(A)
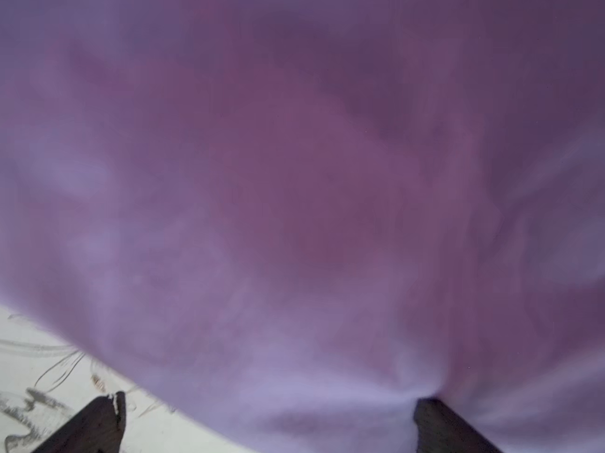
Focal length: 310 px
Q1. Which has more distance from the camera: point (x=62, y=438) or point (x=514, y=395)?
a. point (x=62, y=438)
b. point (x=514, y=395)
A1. b

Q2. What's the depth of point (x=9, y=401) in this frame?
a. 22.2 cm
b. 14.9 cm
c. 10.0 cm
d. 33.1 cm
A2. b

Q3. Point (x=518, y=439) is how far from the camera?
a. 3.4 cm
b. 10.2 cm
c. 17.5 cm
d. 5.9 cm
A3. b

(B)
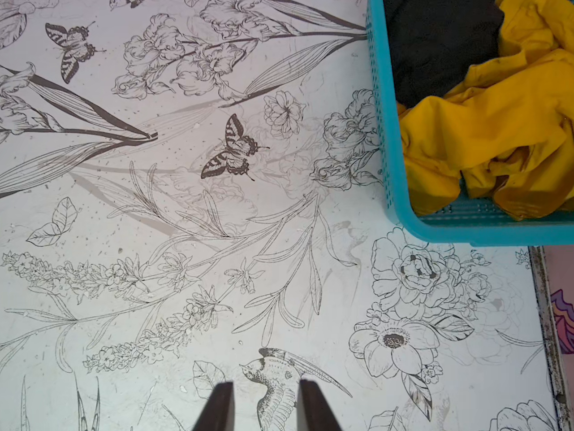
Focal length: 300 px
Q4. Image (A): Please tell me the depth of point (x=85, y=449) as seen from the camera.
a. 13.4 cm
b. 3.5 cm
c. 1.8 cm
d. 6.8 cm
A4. d

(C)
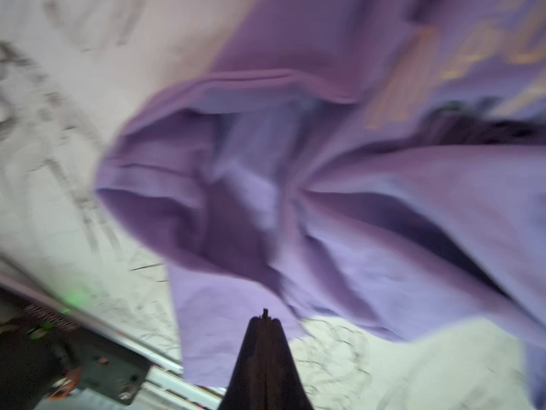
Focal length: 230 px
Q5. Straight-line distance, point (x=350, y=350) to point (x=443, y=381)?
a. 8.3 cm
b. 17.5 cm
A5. a

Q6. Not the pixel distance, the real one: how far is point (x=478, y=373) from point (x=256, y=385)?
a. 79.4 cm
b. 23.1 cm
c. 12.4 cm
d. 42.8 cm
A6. b

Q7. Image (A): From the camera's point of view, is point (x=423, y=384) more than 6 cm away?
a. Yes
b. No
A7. a

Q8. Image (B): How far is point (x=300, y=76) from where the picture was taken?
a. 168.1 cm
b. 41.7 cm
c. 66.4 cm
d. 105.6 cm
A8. b

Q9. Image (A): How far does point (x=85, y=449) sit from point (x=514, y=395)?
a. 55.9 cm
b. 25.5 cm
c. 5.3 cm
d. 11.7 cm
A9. d

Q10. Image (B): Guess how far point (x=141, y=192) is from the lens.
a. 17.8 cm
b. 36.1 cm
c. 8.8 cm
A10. b

